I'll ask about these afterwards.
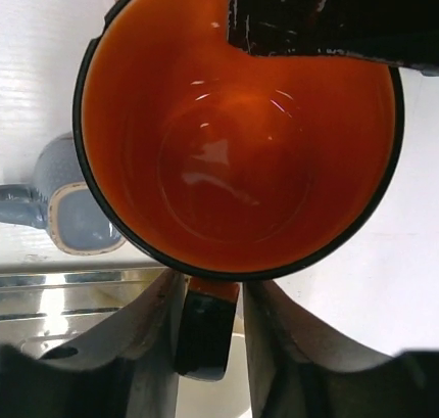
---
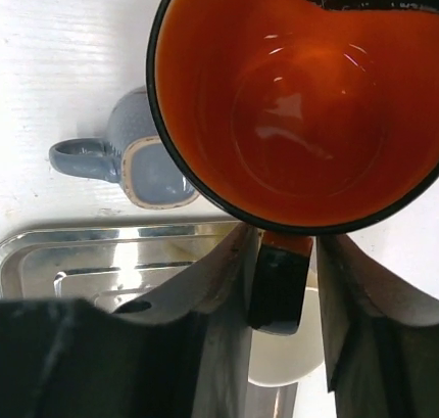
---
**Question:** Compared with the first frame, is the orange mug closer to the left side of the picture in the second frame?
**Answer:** No.

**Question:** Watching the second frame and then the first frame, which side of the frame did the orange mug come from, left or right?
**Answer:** Right.

